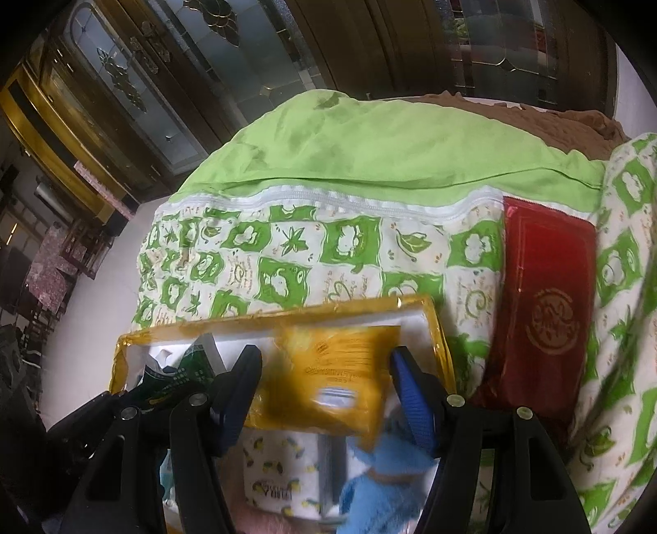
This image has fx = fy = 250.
For this photo, is the surface at column 483, row 325 or the surface at column 295, row 129 closer to the camera?
=> surface at column 483, row 325
Is the surface at column 399, row 468 less than 7in away from where the picture was taken?
=> yep
Can you tell how far the surface at column 155, row 181 is from the camera, in inches? No need to be exact.
=> 62
